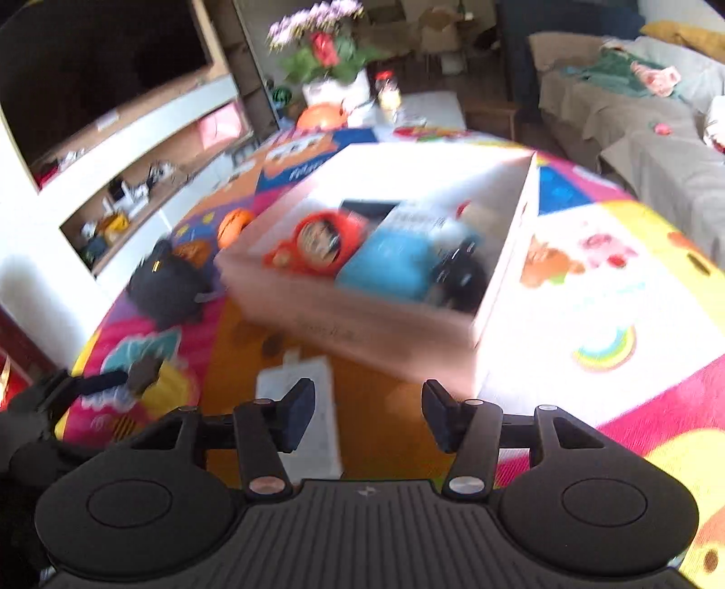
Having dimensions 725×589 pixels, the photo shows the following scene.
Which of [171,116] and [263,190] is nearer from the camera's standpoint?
[263,190]

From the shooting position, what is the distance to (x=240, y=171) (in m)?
0.525

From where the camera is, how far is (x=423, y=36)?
8.891ft

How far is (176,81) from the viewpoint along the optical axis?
1618 millimetres

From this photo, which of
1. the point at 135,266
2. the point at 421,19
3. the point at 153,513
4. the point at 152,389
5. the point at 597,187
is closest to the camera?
the point at 153,513

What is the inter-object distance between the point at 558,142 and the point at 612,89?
1.816 feet

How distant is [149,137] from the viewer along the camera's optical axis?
1.474m

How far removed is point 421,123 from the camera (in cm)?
89.1

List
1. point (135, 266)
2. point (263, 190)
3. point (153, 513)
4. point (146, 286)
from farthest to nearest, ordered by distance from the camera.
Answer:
1. point (135, 266)
2. point (263, 190)
3. point (146, 286)
4. point (153, 513)

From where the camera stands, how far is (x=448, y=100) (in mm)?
1055

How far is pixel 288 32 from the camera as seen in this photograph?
2.910ft

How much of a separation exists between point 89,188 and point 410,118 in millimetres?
1545

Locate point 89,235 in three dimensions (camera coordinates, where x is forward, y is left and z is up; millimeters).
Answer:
(1318, 1481, 378)

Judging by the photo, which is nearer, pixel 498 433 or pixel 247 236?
pixel 498 433

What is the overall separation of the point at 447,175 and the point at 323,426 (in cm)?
24.1

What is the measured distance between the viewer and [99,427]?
22.8 cm

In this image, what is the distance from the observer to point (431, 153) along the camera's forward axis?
11.22 inches

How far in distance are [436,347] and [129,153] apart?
6.561 ft

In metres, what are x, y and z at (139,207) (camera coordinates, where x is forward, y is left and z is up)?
(1.605, 1.347, 0.586)

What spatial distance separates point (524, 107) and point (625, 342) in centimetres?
206.0

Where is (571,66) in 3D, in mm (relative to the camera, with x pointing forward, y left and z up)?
(1070, -972, 1141)

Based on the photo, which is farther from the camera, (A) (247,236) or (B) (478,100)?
(B) (478,100)

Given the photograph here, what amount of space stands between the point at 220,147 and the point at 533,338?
244.1 cm
